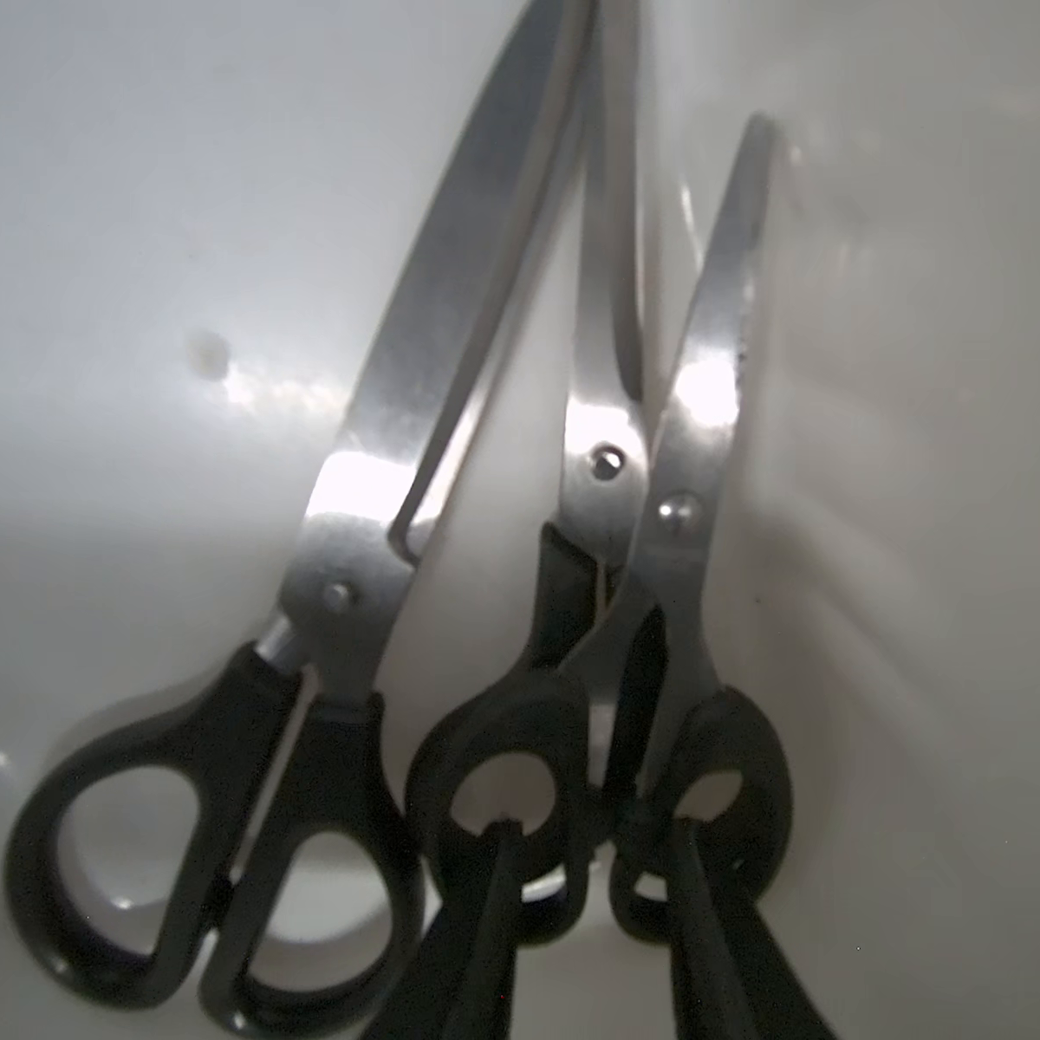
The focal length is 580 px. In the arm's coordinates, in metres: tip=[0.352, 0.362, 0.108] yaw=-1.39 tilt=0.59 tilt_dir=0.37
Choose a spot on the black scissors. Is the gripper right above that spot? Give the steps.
Black scissors: pixel (390, 467)
Going straight down, the gripper lands at: (596, 852)
Gap right in the image ≈ -0.028 m
Gap up in the image ≈ 0.056 m
Image right, in the arm's axes = (cos(yaw), sin(yaw)) = (cos(-1.39), sin(-1.39)) = (0.180, -0.984)
Image up, in the arm's axes = (-sin(yaw), cos(yaw)) = (0.984, 0.180)
Move = gap right × image right + gap up × image up = -0.028 × (0.180, -0.984) + 0.056 × (0.984, 0.180) = (0.050, 0.038) m
New position = tip + move = (0.352, 0.362) + (0.050, 0.038) = (0.402, 0.400) m
Length of the move = √(0.050² + 0.038²) = 0.063 m
Lined up (within 0.02 m)? 0.063 ≥ 0.02, so no
